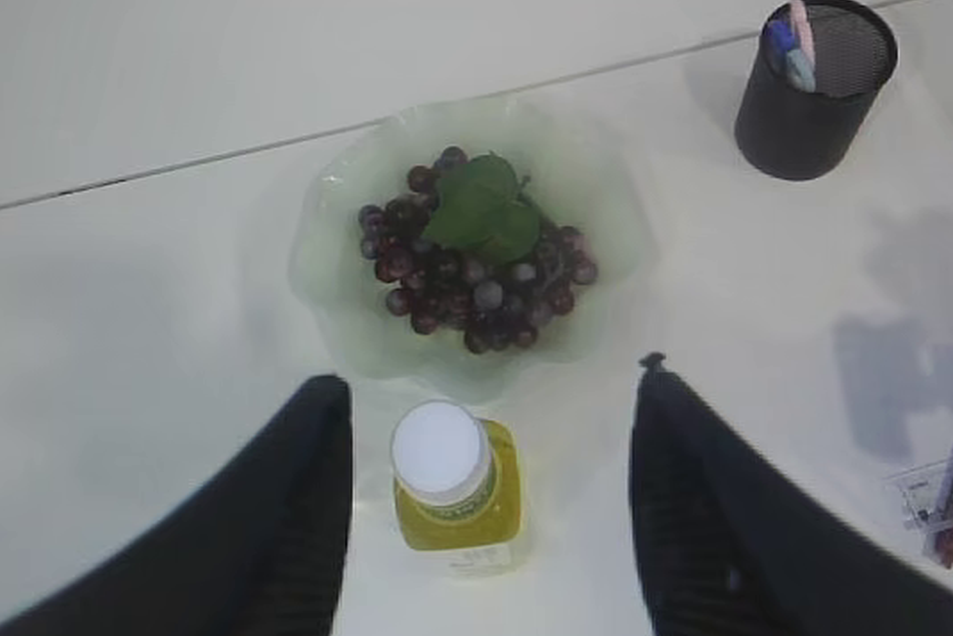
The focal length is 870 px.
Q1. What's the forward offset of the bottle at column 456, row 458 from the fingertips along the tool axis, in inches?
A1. Close to 8 in.

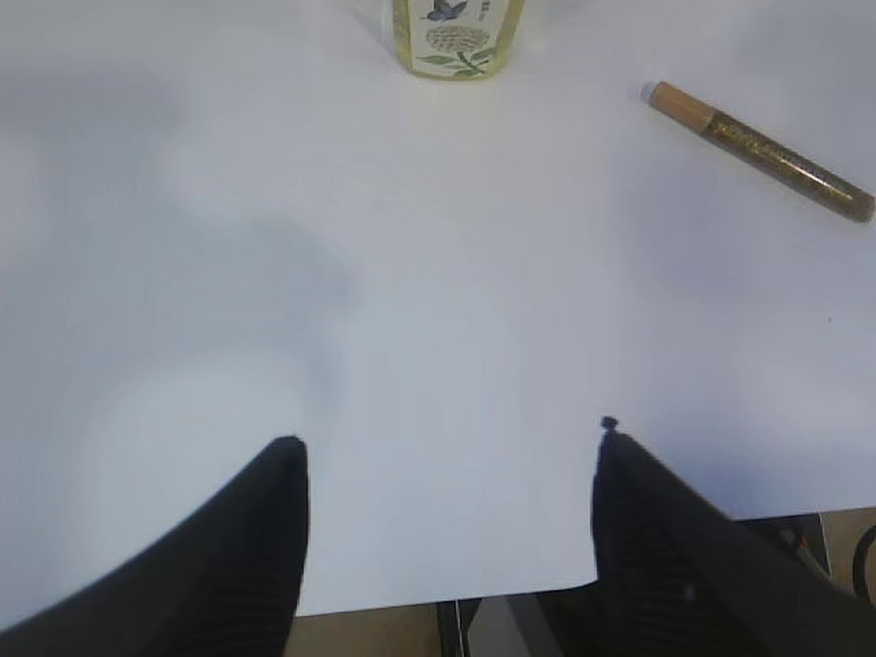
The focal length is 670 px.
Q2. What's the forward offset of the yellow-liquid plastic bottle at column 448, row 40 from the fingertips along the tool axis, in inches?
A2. Close to 9 in.

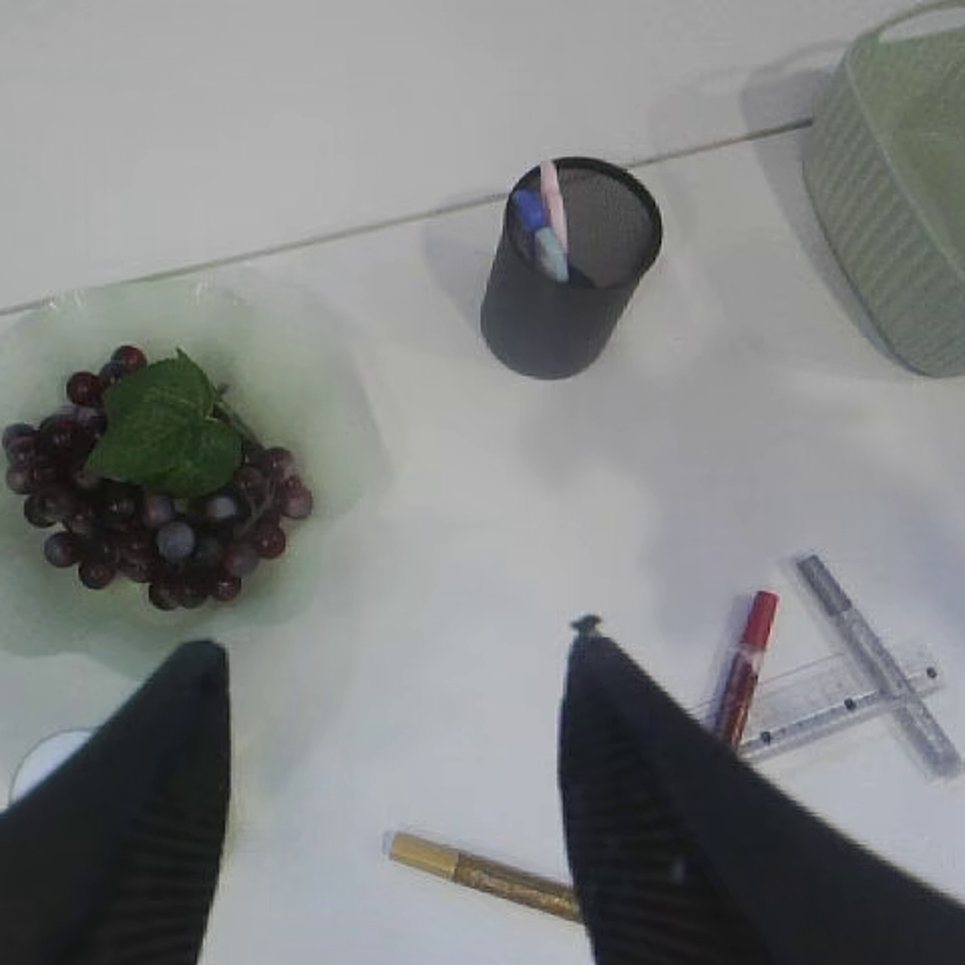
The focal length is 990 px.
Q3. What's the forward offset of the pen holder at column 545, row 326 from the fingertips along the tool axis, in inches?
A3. Close to 17 in.

